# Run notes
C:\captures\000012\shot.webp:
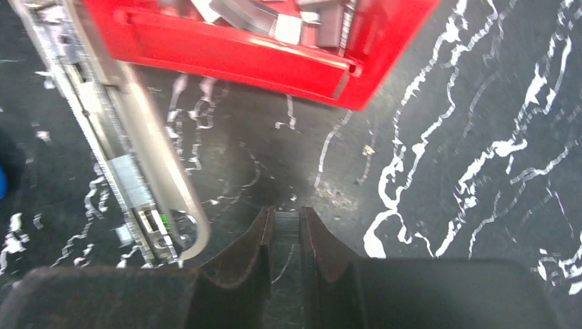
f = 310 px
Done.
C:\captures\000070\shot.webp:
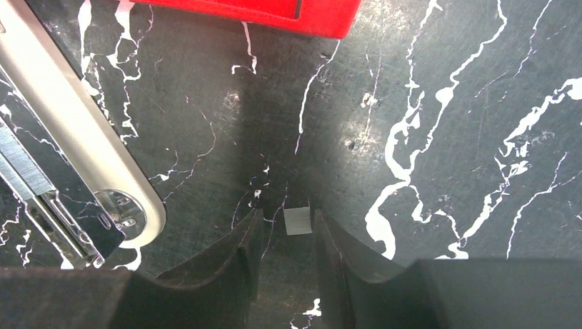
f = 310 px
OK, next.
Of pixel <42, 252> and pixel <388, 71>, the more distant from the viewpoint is pixel <42, 252>.
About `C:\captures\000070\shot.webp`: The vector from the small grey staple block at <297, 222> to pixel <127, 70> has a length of 4.0 inches.
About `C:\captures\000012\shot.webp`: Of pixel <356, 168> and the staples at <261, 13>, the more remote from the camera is pixel <356, 168>.
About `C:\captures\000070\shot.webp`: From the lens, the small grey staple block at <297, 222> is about 6.2 inches away.
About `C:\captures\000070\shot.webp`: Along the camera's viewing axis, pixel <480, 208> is 6.0 inches out.
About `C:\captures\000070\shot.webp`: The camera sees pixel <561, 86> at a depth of 5.0 inches.
